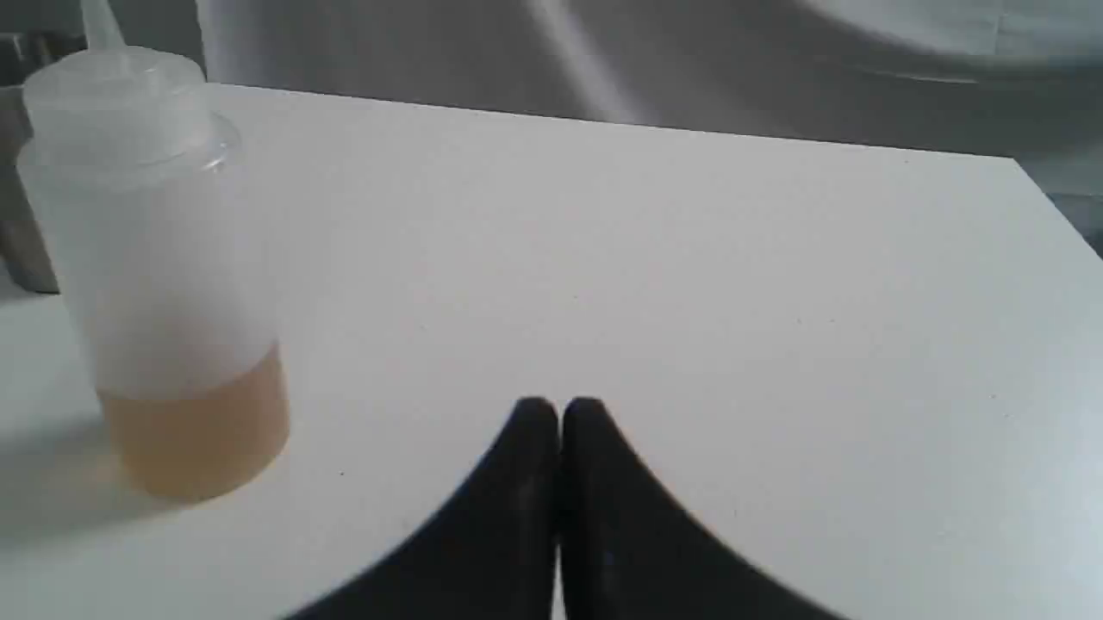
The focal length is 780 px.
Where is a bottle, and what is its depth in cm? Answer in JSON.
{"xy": [163, 285], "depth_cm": 27.2}
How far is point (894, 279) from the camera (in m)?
0.49
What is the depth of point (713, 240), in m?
0.52
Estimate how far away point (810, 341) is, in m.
0.44
